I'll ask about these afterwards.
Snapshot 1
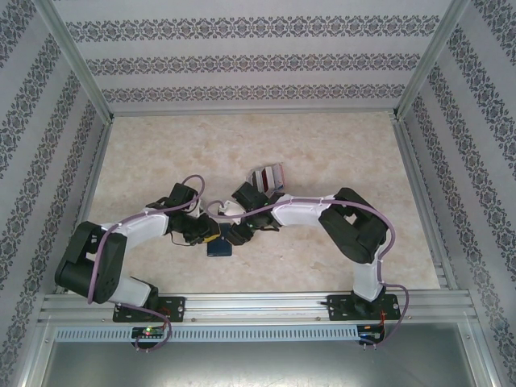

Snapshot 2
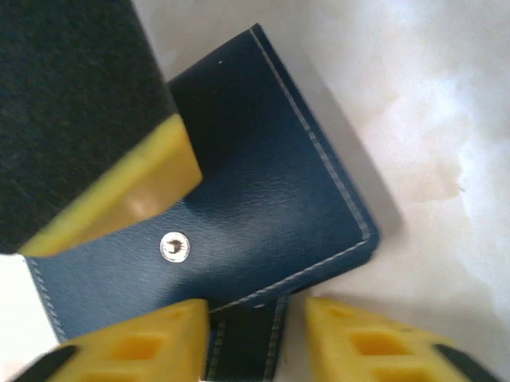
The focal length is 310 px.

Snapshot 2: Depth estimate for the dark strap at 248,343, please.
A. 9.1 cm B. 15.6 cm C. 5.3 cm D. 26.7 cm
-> A
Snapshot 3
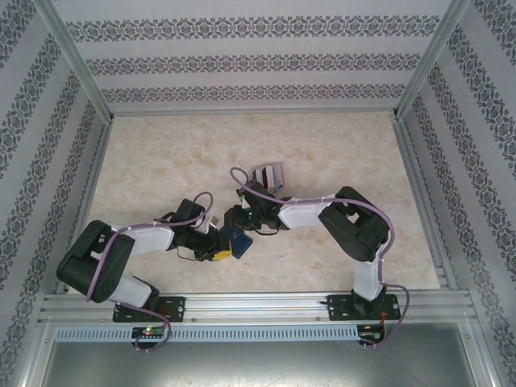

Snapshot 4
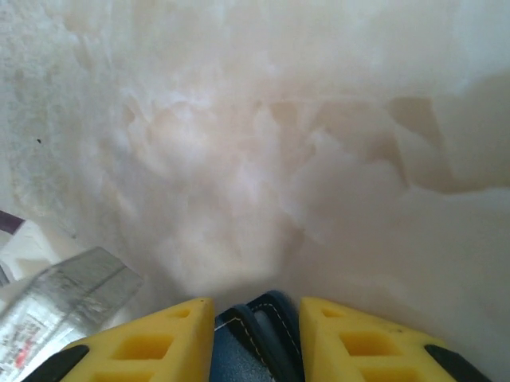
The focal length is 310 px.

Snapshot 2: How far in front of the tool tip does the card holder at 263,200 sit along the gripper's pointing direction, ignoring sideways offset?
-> 0.8 cm
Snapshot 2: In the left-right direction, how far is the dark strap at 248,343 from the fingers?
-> left by 0.3 cm
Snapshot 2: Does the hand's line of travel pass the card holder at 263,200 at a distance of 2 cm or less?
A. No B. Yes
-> A
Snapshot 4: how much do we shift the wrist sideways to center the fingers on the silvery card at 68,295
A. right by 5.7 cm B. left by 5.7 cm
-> B
